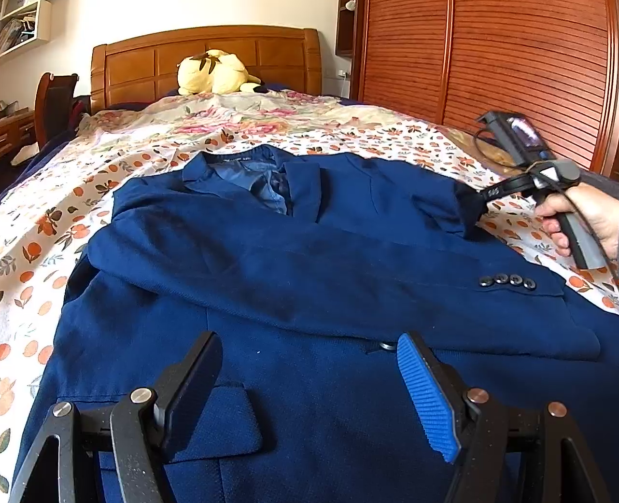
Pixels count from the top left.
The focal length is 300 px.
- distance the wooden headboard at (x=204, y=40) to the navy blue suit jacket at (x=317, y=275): 173.1 centimeters
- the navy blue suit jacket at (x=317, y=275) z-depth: 23.2 centimeters
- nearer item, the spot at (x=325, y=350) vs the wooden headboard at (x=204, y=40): the spot at (x=325, y=350)
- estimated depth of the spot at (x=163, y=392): 6.9 centimeters
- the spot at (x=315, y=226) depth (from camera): 31.4 centimeters
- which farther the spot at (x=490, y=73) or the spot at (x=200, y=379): the spot at (x=490, y=73)
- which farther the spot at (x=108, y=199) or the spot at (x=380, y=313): the spot at (x=108, y=199)
